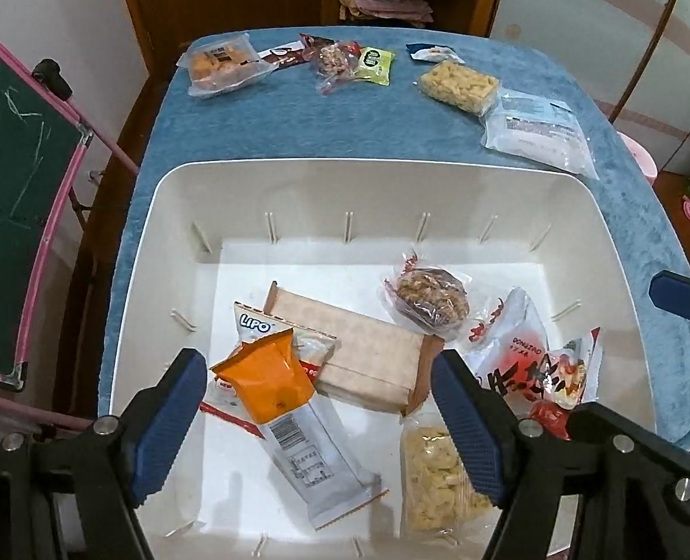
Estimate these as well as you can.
**Camera-to-tan cracker pack located at (358, 353) range in cm? Leave out the unit.**
23.5

**Where along the depth axis is the green packet located at (375, 64), counting from the camera in cm? Leave out the unit.**
39.2

**camera distance: the red-and-white bag located at (525, 362) less than the white-and-blue pouch located at (537, 134)? True or false?**
True.

**Tell me how far into the scene the surface at (360, 366) sits, measured from the camera. Report lengths in cm. Leave out the unit.**
23.1

**I want to know how far the orange biscuit pack located at (225, 64) is from the camera. Report lengths in cm. Leave out the unit.**
34.6

**How far away does the white bin located at (375, 174) sit from the point where this was shot in cm? Leave out the unit.**
22.8

**Of the orange-and-silver bar located at (285, 405) and the nut cake located at (433, 301), which has the smaller depth?**
orange-and-silver bar

**is the surface at (244, 460) behind the surface at (454, 89) depth-wise
True or false?**
False.

